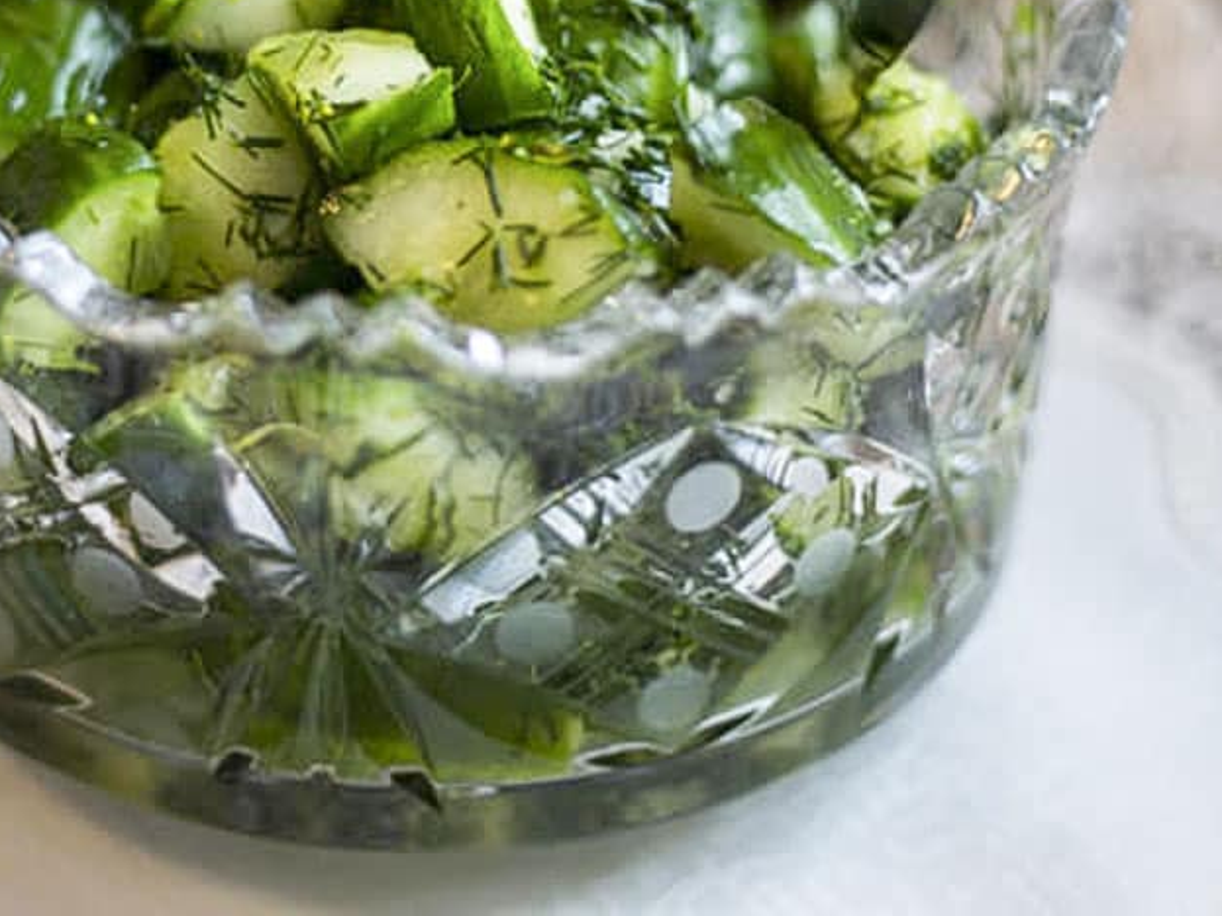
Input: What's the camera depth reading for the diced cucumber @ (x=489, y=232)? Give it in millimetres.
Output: 457mm
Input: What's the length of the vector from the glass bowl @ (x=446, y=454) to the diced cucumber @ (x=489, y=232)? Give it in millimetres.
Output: 29mm
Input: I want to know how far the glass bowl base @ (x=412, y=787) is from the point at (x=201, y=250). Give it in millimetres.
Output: 69mm
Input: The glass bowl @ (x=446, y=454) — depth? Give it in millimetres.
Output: 444mm
